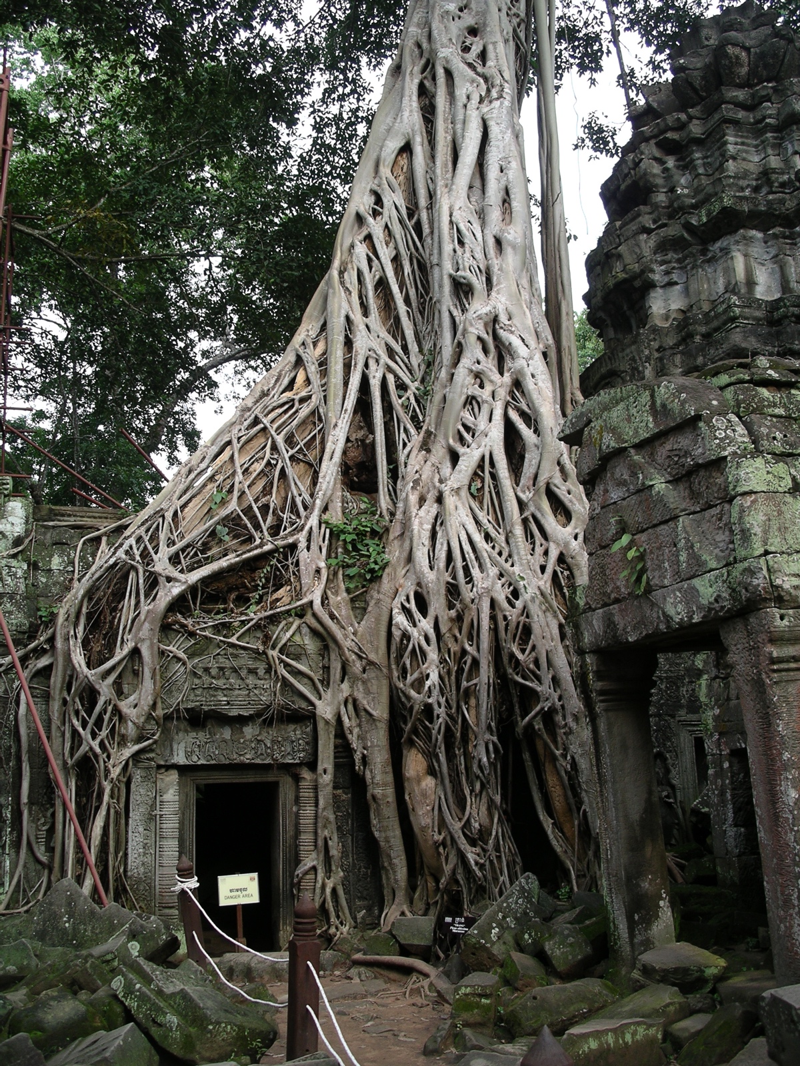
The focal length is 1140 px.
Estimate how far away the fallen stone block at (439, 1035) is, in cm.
720.0
